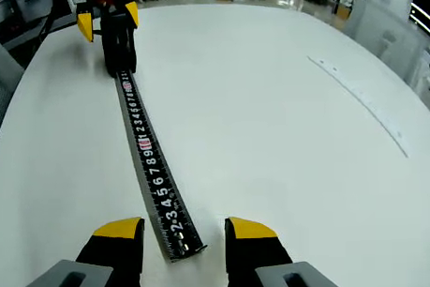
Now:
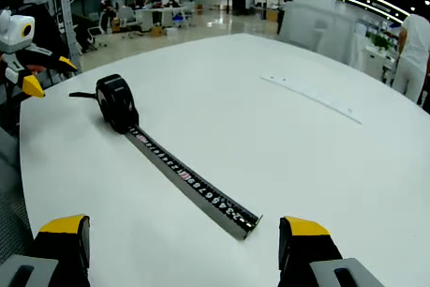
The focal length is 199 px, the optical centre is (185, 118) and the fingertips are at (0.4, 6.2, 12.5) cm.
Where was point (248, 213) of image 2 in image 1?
[192, 231]
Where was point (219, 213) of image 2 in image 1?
[155, 213]
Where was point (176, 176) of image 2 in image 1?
[134, 142]
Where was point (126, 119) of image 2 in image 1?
[119, 62]
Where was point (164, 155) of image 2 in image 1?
[138, 111]
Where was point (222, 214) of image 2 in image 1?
[158, 216]
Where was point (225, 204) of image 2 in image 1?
[170, 203]
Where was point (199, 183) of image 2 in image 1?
[155, 159]
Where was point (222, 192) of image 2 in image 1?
[175, 185]
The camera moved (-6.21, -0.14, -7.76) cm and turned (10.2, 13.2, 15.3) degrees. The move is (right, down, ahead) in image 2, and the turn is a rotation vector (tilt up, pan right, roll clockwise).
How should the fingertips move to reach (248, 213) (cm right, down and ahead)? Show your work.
Same point in image 1: (192, 231)
Lens distortion: significant, but it mostly cancels in the depth
With the camera's turn undone = (192, 231) rotated by (-10.2, -13.2, -15.3) degrees = (183, 283)
Shift in y = 283 − 213 = 70 px
Pixels from centre = 283 − 118 = 165 px
Depth = (focal length × move down − pixels from centre × move ahead) ÷ shift = (199 × (-0.14) − 165 × (-7.76)) ÷ 70 = (-27.86 − (-1280.4)) ÷ 70 = 1252.54 ÷ 70 = 17.9 cm
Right of the camera ≈ 6.4 cm
Down from the camera ≈ 9.6 cm
Offset = (right, down, depth) − fingertips = (6.4, 9.6, 17.9) − (0.4, 6.2, 12.5) = (6.0, 3.4, 5.4) cm
Would the fingertips close on that exact spot? no
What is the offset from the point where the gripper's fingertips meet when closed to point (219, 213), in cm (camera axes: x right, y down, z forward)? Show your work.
Same point in image 1: (155, 213)
Lens distortion: significant, but it mostly cancels in the depth
With the camera's turn undone = (155, 213) rotated by (-10.2, -13.2, -15.3) degrees = (136, 280)
Shift in x = 136 − 219 = -83 px
Pixels from centre = 136 − 185 = -49 px
Depth = (focal length × move right − pixels from centre × move ahead) ÷ shift = (199 × (-6.21) − (-49) × (-7.76)) ÷ (-83) = (-1235.79 − 380.24) ÷ (-83) = -1616.03 ÷ (-83) = 19.5 cm
Right of the camera ≈ 3.7 cm
Down from the camera ≈ 10.2 cm
Offset = (right, down, depth) − fingertips = (3.7, 10.2, 19.5) − (0.4, 6.2, 12.5) = (3.3, 4.0, 7.0) cm
Would the fingertips close on that exact spot? no
